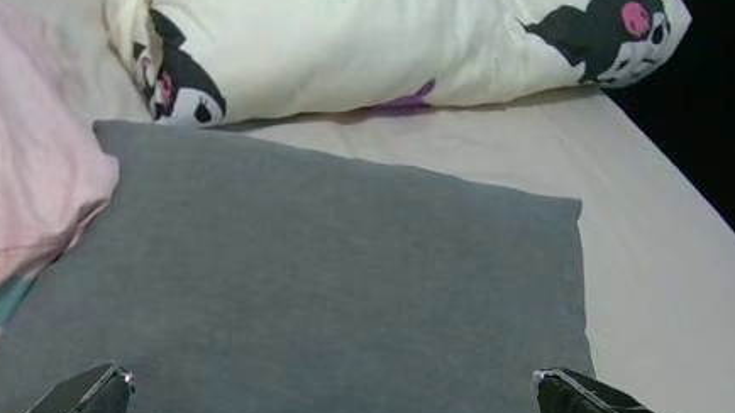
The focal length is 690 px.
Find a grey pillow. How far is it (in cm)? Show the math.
Position in the image: (310, 305)
Endpoints: (45, 272), (589, 364)
Span in the image = √((589 - 45)² + (364 - 272)²) = 552 px
Physical span ≈ 35.9 cm
Distance from the camera = focal length · physical span / span in the image = 690 · 35.9 / 552 = 44.9 cm
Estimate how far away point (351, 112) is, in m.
0.737
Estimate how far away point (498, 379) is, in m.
0.426
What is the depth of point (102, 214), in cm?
45.7
